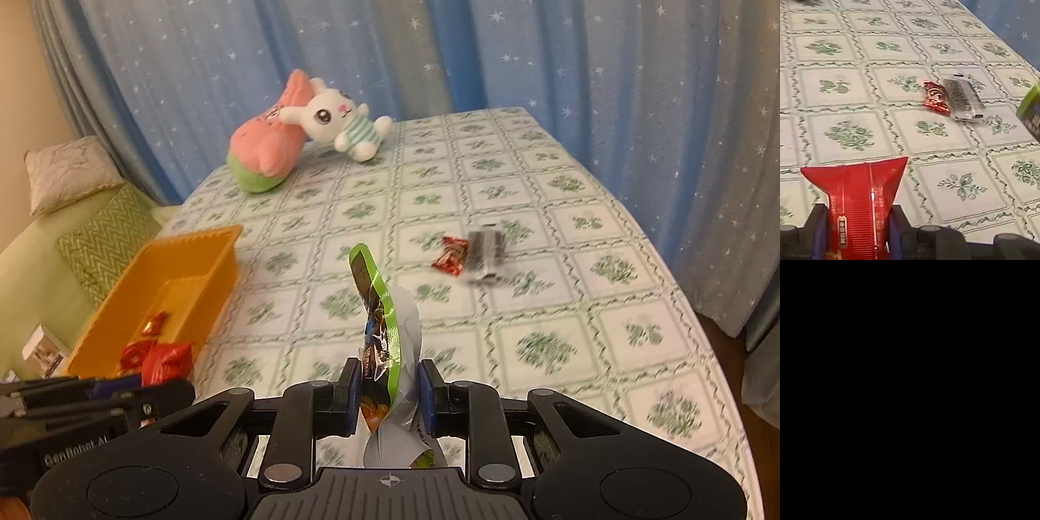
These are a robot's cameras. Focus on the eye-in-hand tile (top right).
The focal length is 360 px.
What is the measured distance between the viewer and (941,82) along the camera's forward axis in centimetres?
51.5

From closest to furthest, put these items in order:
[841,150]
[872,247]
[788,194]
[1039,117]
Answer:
[872,247], [1039,117], [788,194], [841,150]

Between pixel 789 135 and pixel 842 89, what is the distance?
0.104 metres

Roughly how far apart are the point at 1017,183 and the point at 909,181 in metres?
0.130

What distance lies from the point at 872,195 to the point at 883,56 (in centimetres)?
39.7

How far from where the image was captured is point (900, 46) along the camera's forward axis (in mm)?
554

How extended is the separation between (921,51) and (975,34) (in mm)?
156

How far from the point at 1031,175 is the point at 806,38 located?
370 mm

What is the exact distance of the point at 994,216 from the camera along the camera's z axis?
1.160 feet

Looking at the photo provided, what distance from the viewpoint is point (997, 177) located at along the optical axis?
1.301 feet

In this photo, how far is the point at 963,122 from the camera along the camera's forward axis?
0.457m

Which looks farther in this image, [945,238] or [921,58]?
[921,58]

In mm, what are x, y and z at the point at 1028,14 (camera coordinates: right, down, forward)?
(364, -340, 1004)

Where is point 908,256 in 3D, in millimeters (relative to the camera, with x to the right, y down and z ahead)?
(0, 36, 98)

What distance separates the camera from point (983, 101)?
503 mm

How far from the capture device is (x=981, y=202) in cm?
36.4

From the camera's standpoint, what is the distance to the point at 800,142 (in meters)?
0.366

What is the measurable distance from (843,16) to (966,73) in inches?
9.14

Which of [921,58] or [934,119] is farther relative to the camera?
[921,58]

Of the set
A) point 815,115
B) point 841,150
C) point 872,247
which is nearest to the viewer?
point 872,247

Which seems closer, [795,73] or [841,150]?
[841,150]

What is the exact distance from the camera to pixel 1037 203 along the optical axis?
0.382 meters

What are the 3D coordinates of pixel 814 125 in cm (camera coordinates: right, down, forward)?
(-10.6, -0.5, 38.8)
